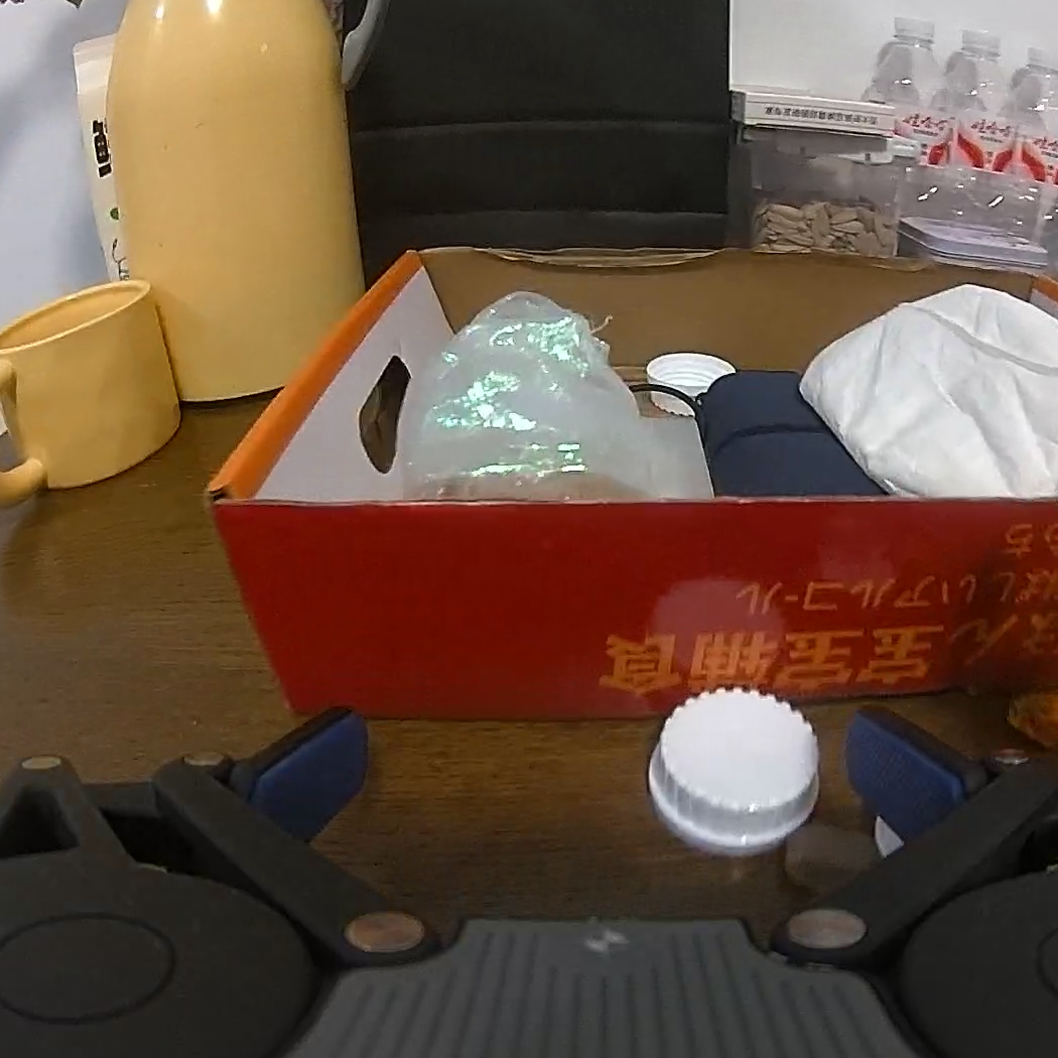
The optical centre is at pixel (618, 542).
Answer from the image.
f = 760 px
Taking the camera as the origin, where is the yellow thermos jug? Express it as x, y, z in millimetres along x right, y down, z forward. (-187, -194, 300)
